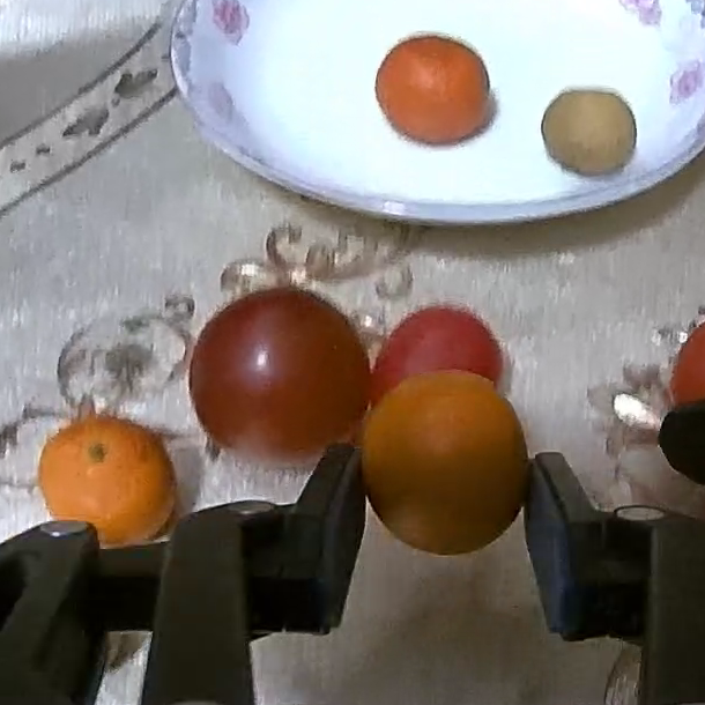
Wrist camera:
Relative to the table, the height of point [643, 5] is 2.0cm.
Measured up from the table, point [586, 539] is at 8.2cm.
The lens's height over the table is 18.7cm.
